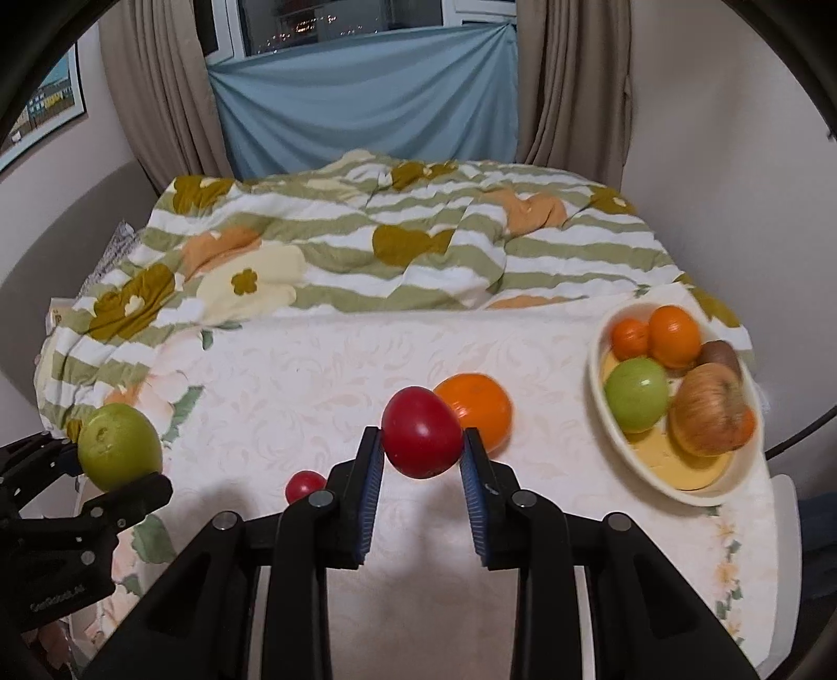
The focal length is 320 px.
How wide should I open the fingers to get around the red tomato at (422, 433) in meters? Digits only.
0.027
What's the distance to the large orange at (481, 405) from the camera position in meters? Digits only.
0.193
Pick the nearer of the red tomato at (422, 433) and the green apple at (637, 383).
red tomato
